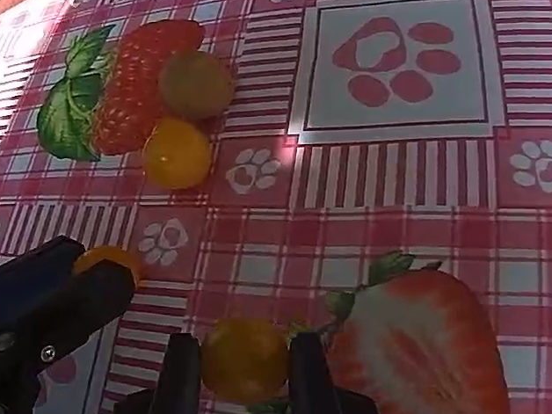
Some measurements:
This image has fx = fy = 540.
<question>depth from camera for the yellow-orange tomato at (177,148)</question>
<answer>17.8 cm</answer>
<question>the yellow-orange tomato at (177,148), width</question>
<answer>2.3 cm</answer>
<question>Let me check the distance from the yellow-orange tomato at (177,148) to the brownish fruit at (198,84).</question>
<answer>2.8 cm</answer>
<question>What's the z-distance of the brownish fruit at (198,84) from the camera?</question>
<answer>18.9 cm</answer>
